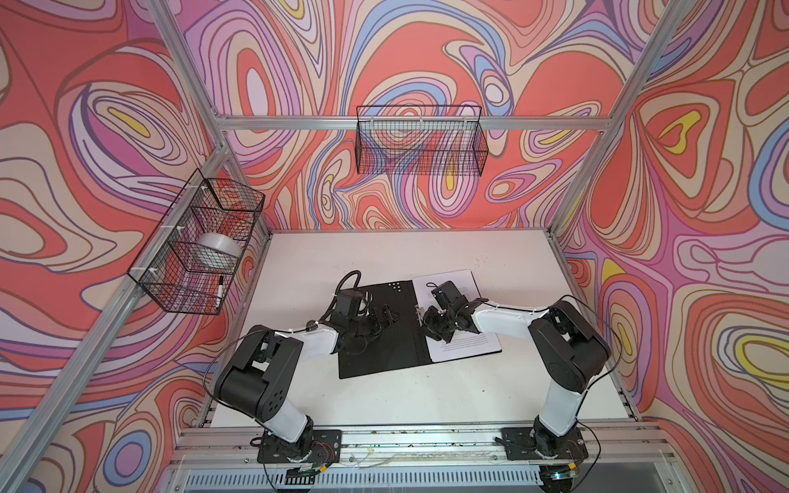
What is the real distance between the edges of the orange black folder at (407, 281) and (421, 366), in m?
0.299
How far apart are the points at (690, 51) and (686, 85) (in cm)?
7.4
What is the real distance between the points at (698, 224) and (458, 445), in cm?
75.9
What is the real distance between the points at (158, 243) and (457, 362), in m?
0.826
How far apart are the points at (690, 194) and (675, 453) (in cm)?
62.5
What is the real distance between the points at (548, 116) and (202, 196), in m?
1.044
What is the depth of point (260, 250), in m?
1.227
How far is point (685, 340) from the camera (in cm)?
70.4
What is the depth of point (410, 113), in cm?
93.1
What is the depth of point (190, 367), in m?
0.803
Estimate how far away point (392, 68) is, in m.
0.841
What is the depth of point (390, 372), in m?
0.877
